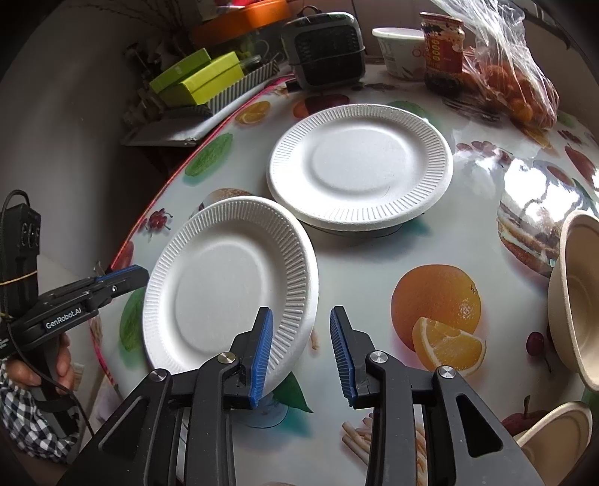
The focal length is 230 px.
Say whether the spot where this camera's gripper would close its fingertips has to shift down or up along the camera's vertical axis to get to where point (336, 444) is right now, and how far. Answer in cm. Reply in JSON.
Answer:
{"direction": "down", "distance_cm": 8.2}

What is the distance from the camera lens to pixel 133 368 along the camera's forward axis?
175mm

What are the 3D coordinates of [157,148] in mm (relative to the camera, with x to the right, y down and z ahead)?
(-620, -464, 797)

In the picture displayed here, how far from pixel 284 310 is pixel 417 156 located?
0.581 ft

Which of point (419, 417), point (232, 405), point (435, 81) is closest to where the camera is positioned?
point (232, 405)

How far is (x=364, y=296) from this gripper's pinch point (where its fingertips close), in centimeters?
4.7

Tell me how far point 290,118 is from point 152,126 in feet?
2.134

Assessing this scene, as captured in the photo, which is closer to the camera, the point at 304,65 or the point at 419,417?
the point at 419,417

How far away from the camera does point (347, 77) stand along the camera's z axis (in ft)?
0.912

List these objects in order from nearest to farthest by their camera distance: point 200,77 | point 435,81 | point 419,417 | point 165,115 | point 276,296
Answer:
point 419,417
point 276,296
point 435,81
point 200,77
point 165,115

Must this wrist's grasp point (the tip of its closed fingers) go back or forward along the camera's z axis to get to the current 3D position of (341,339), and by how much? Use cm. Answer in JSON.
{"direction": "back", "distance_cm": 4.1}

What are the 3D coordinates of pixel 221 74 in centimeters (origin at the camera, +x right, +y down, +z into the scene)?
(-17.7, -41.2, 38.5)

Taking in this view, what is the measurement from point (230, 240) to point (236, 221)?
0.059 feet

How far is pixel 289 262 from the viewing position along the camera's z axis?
160 millimetres

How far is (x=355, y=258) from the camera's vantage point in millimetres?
161

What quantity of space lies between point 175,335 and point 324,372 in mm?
131

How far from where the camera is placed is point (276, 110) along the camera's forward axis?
308 millimetres

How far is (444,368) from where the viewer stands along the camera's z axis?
0.208 ft

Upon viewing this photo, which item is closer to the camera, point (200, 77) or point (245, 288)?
point (245, 288)

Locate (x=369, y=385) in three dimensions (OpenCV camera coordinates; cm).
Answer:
(2.3, 4.4, 6.5)

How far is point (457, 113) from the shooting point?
0.672 ft

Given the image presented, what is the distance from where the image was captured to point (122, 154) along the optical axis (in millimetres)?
738

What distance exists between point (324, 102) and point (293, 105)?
0.050m

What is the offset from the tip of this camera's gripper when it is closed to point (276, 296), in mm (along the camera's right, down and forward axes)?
(-17, -7, 30)

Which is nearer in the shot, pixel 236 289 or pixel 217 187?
pixel 236 289

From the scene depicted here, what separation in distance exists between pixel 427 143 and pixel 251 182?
0.608 feet

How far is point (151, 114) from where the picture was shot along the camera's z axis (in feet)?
2.032
